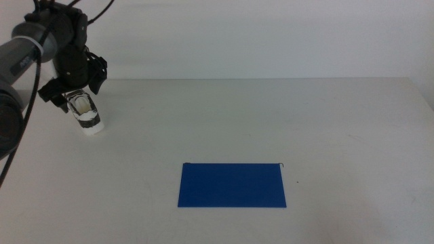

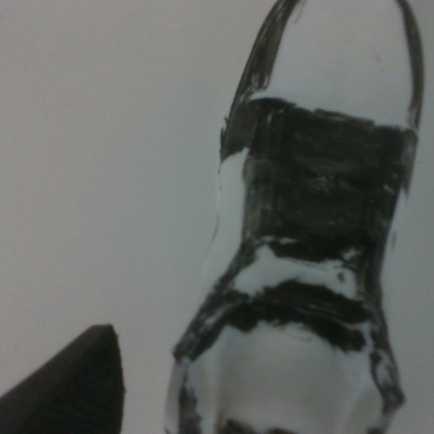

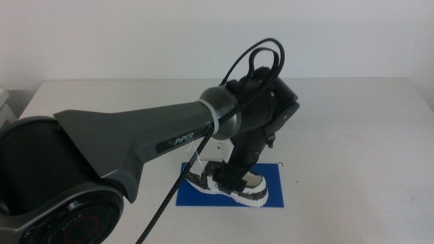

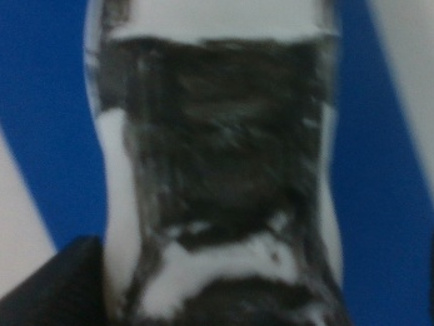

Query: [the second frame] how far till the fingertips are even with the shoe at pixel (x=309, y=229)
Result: 0.7 inches ahead.
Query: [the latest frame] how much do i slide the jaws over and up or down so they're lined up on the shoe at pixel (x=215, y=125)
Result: Adjust 0.4 inches to the left and 1.5 inches up.
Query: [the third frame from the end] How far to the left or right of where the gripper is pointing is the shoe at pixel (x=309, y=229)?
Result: 0.2 inches to the right to line up with the shoe at pixel (x=309, y=229).
